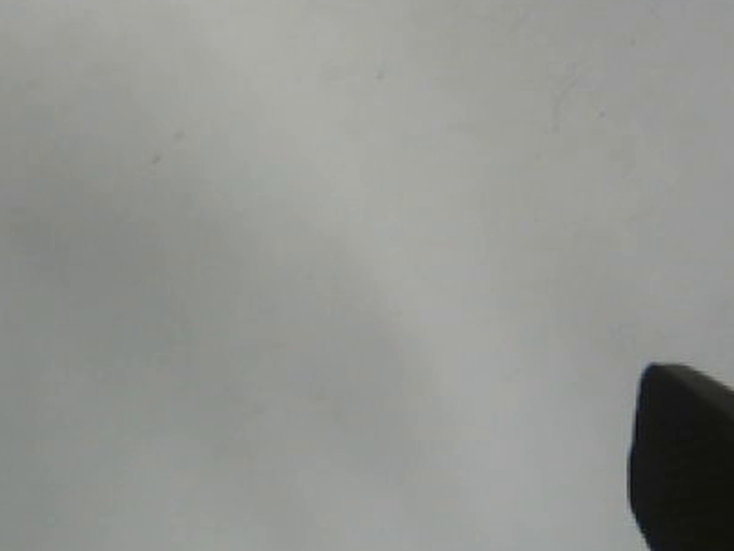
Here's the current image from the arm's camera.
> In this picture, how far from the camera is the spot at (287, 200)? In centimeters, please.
29.0 cm
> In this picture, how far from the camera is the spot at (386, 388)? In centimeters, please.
29.4 cm
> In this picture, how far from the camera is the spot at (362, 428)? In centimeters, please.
29.0 cm
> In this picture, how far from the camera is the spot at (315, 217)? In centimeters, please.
29.2 cm
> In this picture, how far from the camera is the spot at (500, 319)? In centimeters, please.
31.2 cm
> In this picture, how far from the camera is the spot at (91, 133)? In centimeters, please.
26.9 cm
